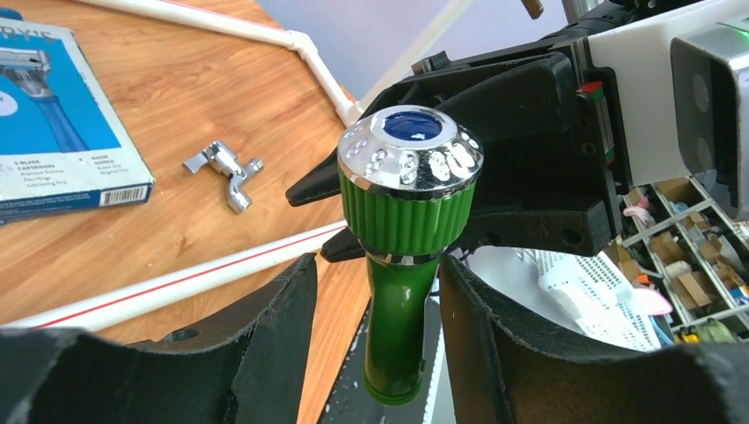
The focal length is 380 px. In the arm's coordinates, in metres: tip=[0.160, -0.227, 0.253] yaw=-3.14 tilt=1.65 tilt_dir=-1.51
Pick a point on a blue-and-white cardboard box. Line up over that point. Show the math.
Blue-and-white cardboard box: at (73, 168)
Spot straight below the gripper: (181, 418)
Error right in the image: about -0.155 m
Error up in the image: about 0.152 m
Image right, in the arm's axes = (cos(yaw), sin(yaw)) = (cos(-3.14), sin(-3.14)) = (-1.000, -0.002)
Image up, in the arm's axes = (-sin(yaw), cos(yaw)) = (0.002, -1.000)
Move = error right * image right + error up * image up = -0.155 * (-1.000, -0.002) + 0.152 * (0.002, -1.000) = (0.155, -0.152) m
Goal = tip + move = (0.160, -0.227) + (0.155, -0.152) = (0.315, -0.379) m
Length of the move = sqrt(0.155^2 + (-0.152)^2) = 0.217 m
Already lined up (within 0.02 m)? 0.217 >= 0.02, so no
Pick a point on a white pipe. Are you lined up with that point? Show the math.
White pipe: at (116, 306)
Spot straight below the gripper: (181, 418)
Error right in the image: about -0.077 m
Error up in the image: about 0.057 m
Image right, in the arm's axes = (cos(yaw), sin(yaw)) = (cos(-3.14), sin(-3.14)) = (-1.000, -0.002)
Image up, in the arm's axes = (-sin(yaw), cos(yaw)) = (0.002, -1.000)
Move = error right * image right + error up * image up = -0.077 * (-1.000, -0.002) + 0.057 * (0.002, -1.000) = (0.077, -0.057) m
Goal = tip + move = (0.160, -0.227) + (0.077, -0.057) = (0.237, -0.284) m
Length of the move = sqrt(0.077^2 + (-0.057)^2) = 0.096 m
Lined up (within 0.02 m)? 0.096 >= 0.02, so no
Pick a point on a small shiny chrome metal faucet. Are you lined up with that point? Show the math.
Small shiny chrome metal faucet: at (216, 156)
Spot straight below the gripper: (181, 418)
Error right in the image: about -0.062 m, after correcting for the viewing angle (in raw pixels, the point is right of the landing spot)
Error up in the image: about 0.255 m
Image right, in the arm's axes = (cos(yaw), sin(yaw)) = (cos(-3.14), sin(-3.14)) = (-1.000, -0.002)
Image up, in the arm's axes = (-sin(yaw), cos(yaw)) = (0.002, -1.000)
Move = error right * image right + error up * image up = -0.062 * (-1.000, -0.002) + 0.255 * (0.002, -1.000) = (0.063, -0.255) m
Goal = tip + move = (0.160, -0.227) + (0.063, -0.255) = (0.223, -0.482) m
Length of the move = sqrt(0.063^2 + (-0.255)^2) = 0.263 m
Lined up (within 0.02 m)? 0.263 >= 0.02, so no
